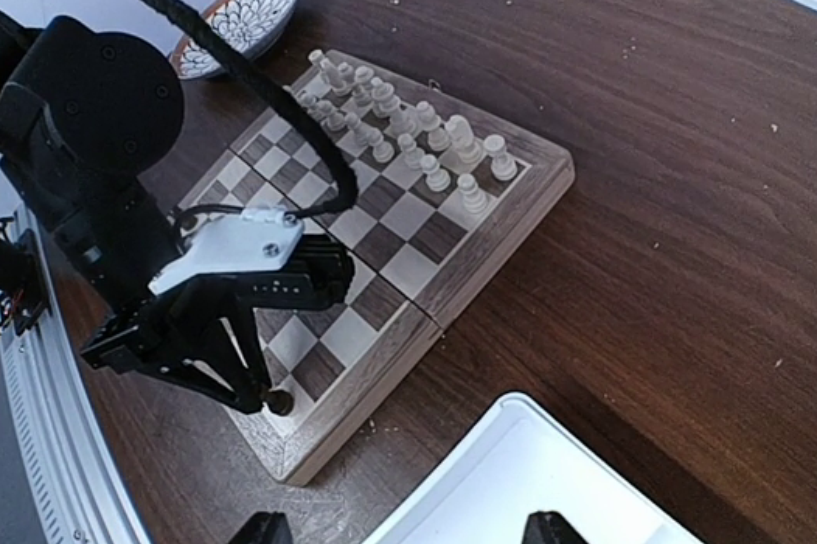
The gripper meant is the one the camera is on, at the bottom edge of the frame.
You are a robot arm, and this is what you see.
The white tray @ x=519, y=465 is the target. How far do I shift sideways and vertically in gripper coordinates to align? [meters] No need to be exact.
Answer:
Move the gripper 0.07 m right and 0.13 m down.
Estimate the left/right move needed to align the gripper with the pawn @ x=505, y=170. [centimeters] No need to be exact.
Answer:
Close to 7 cm right.
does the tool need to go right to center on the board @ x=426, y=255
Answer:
yep
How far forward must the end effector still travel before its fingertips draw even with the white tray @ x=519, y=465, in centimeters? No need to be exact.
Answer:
Around 14 cm forward.
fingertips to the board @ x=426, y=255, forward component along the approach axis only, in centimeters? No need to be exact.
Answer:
Still 25 cm.
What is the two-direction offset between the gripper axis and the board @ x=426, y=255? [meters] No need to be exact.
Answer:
Aligning the claw with the board @ x=426, y=255 in the end effector's frame takes 0.02 m right and 0.05 m down.
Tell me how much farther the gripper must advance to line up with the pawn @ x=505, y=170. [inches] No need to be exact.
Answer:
About 11 in, forward only.
